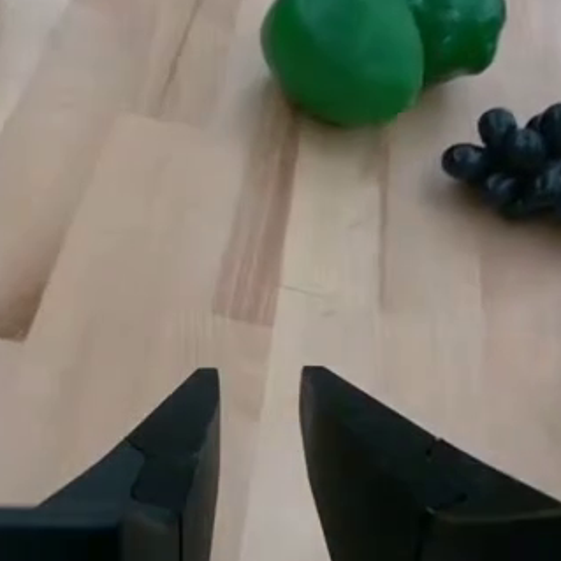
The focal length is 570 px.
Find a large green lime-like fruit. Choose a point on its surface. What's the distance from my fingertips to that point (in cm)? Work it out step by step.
Where the fingertips would meet: at (258, 388), depth ≈ 10.9 cm
Large green lime-like fruit: at (343, 48), depth ≈ 25.2 cm
Forward = object depth − fingertip depth = 25.2 − 10.9 = 14.3 cm
Right of the fingertips ≈ 5.2 cm
Down from the fingertips ≈ -12.7 cm
Distance = √(forward² + right² + down²) = √(14.3² + 5.2² + (-12.7)²) = 19.8 cm
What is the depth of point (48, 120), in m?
0.272
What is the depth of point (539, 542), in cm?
4.1
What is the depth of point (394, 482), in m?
0.064
